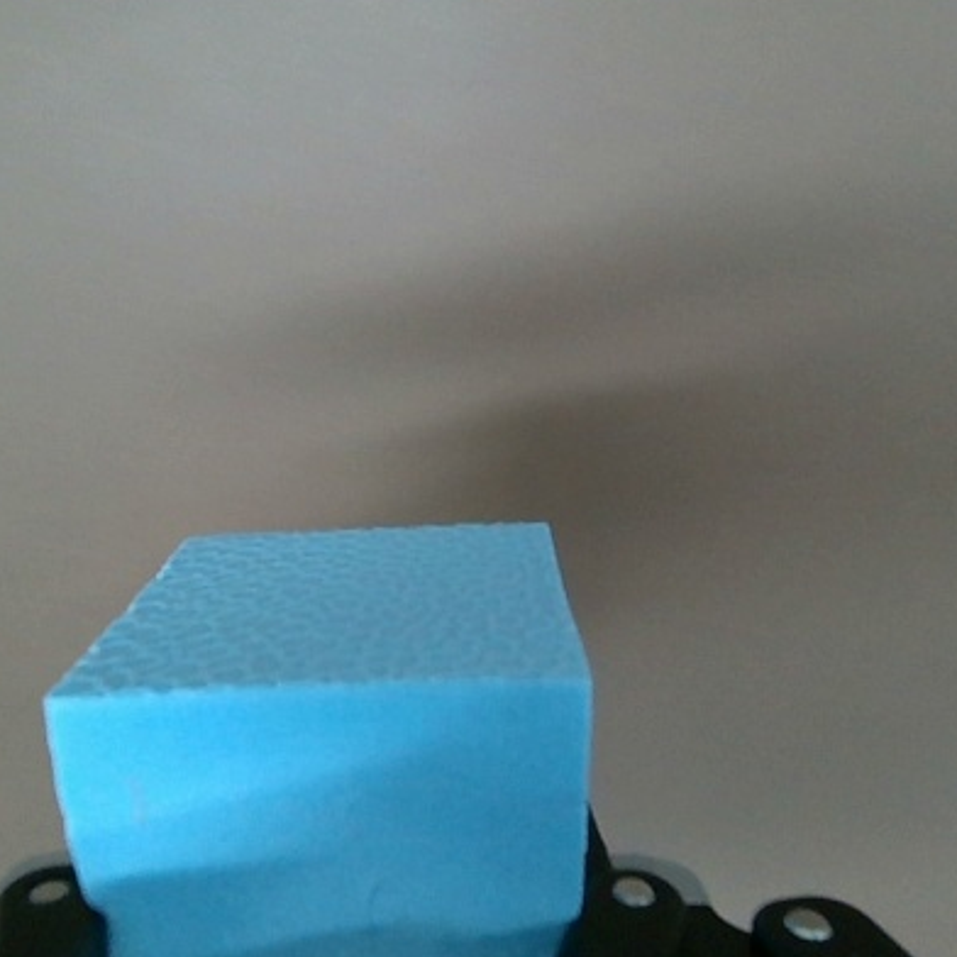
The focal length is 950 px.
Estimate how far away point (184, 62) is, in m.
0.30
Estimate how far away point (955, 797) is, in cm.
38.8
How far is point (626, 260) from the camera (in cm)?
32.2
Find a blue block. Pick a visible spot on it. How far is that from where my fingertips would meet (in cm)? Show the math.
Where the fingertips would meet: at (370, 800), depth ≈ 16.4 cm
Blue block: at (321, 748), depth ≈ 10.3 cm
Forward = object depth - fingertip depth = 10.3 - 16.4 = -6.1 cm
Right of the fingertips ≈ -0.1 cm
Down from the fingertips ≈ -2.9 cm
Distance = √(forward² + right² + down²) = √((-6.1)² + (-0.1)² + (-2.9)²) = 6.8 cm
